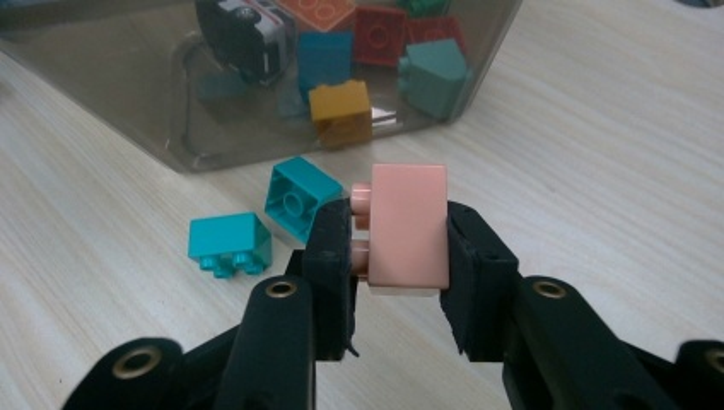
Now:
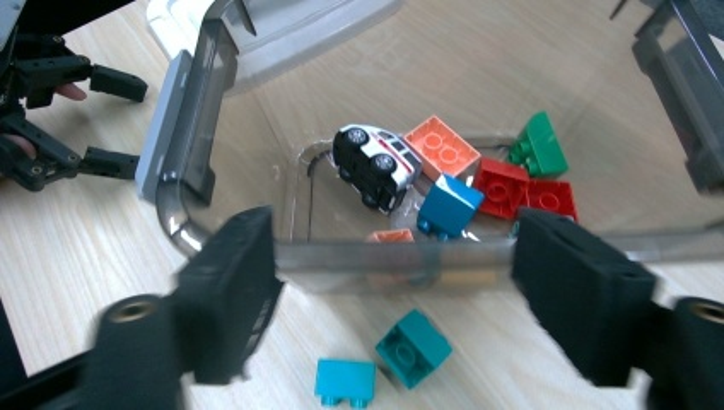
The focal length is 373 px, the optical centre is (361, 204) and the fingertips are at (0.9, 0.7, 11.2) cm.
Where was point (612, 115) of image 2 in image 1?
out of view
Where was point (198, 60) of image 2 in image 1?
out of view
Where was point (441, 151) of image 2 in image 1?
[317, 9]
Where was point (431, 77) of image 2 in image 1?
out of view
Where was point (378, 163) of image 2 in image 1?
[238, 14]
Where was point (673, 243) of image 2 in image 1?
out of view
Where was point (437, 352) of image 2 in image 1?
[323, 187]
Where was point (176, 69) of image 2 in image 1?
out of view
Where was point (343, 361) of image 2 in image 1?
[219, 217]
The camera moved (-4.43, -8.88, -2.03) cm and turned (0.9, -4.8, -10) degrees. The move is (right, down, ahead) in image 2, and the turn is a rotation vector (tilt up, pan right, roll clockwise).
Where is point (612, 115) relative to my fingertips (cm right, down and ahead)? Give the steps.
In image 1: out of view, so can't triangulate
Depth ≈ 21.5 cm
Right of the camera = (x - centre x) × depth / focal length = (612 - 361) × 21.5 / 373 = 14.5 cm
Down from the camera = (y - centre y) × depth / focal length = (115 - 204) × 21.5 / 373 = -5.1 cm
From the fingertips = (right, down, depth) - fingertips = (14.5, -5.1, 21.5) - (0.9, 0.7, 11.2) = (13.6, -5.8, 10.3) cm
Would the fingertips close on that exact spot? no
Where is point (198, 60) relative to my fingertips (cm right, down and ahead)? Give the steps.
In image 1: out of view, so can't triangulate
Depth ≈ 18.0 cm
Right of the camera = (x - centre x) × depth / focal length = (198 - 361) × 18.0 / 373 = -7.9 cm
Down from the camera = (y - centre y) × depth / focal length = (60 - 204) × 18.0 / 373 = -6.9 cm
From the fingertips = (right, down, depth) - fingertips = (-7.9, -6.9, 18.0) - (0.9, 0.7, 11.2) = (-8.8, -7.6, 6.8) cm
Would the fingertips close on that exact spot? no
